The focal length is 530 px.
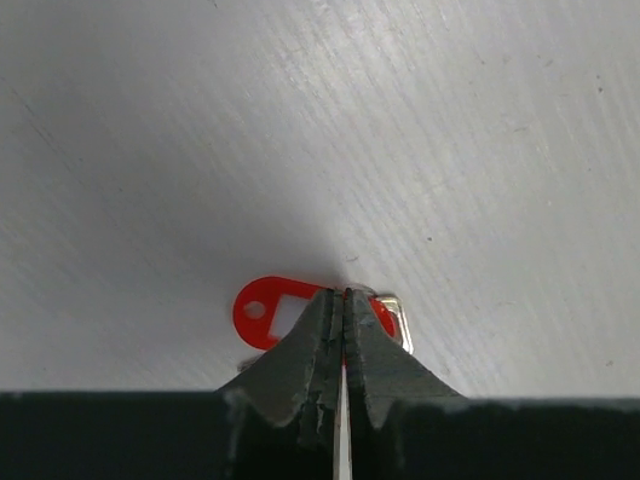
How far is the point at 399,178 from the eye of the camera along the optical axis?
0.153 m

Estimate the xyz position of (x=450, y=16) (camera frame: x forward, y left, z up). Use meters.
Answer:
(0.139, -0.035, 0.061)

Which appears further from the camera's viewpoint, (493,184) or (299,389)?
(493,184)

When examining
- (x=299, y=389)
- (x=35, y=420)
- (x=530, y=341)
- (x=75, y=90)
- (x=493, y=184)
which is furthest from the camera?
(x=530, y=341)

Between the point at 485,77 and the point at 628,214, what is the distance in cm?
7.3

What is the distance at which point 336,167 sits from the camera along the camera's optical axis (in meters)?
0.149

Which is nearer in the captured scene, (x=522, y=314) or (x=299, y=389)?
(x=299, y=389)

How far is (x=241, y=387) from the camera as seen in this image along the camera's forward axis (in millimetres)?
81

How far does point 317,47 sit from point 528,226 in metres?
0.088

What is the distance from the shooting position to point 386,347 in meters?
0.097

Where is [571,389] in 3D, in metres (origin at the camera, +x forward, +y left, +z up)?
(0.196, -0.097, -0.058)

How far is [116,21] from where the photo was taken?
0.127m

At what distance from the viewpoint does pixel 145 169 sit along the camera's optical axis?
140 millimetres

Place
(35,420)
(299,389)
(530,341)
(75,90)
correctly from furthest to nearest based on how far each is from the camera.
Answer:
(530,341), (75,90), (299,389), (35,420)

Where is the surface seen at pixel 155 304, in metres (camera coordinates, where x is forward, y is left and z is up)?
(0.153, 0.047, -0.018)

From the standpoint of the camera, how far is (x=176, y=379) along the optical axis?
163 millimetres

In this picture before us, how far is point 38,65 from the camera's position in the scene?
127mm

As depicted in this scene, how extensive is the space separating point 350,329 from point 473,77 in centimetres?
8.3

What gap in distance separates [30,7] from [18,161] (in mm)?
37

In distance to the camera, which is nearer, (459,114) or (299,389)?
(299,389)

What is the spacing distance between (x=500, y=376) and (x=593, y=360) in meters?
0.039

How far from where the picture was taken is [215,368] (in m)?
0.164
